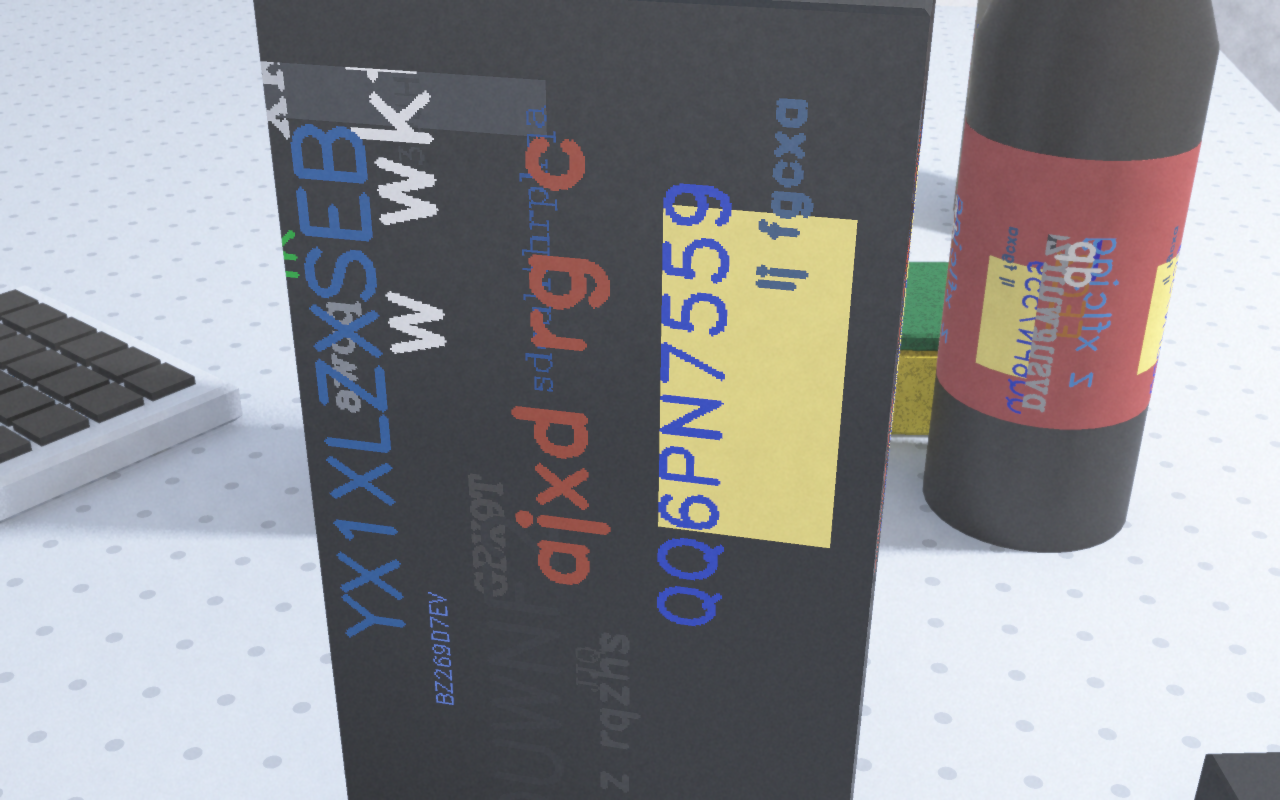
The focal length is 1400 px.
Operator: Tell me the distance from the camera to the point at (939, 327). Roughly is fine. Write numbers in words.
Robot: Forty-four centimetres.
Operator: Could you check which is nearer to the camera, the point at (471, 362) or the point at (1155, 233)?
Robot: The point at (471, 362).
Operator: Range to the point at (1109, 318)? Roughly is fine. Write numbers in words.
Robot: Thirty-six centimetres.
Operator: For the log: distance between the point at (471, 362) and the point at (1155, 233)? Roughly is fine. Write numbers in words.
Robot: Twenty-two centimetres.
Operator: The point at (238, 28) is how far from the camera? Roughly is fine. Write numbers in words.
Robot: Ninety-six centimetres.
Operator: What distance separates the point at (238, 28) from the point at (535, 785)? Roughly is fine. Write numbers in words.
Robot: Eighty-three centimetres.
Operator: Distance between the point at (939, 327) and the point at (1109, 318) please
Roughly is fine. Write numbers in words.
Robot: Eight centimetres.
